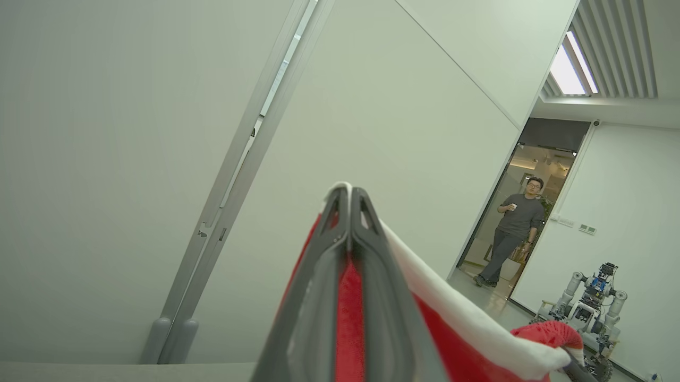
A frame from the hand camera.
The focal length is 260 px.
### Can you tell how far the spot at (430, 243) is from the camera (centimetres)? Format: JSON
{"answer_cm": 102.9}

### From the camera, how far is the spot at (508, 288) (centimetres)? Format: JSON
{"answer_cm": 377.3}

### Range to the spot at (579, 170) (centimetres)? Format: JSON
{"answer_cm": 351.1}

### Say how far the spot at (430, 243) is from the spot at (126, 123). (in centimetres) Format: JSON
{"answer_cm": 100.7}

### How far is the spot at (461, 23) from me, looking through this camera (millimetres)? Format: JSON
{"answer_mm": 807}

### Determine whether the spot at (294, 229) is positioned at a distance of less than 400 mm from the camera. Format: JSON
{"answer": false}

